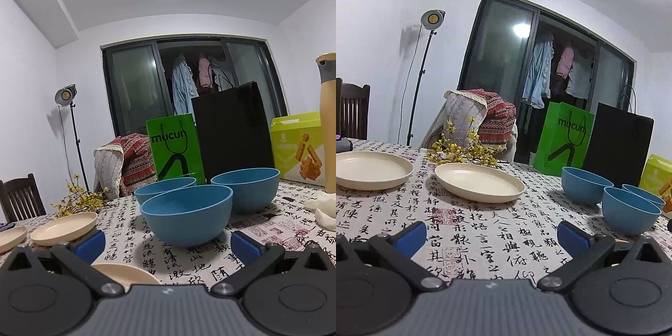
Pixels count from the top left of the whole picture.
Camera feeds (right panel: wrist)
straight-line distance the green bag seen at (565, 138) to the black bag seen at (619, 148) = 24.3 cm.
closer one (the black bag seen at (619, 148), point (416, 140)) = The black bag seen at (619, 148).
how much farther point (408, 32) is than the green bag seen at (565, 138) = 74.6 cm.
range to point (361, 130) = 99.9 cm.
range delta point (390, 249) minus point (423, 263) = -12.1 cm.
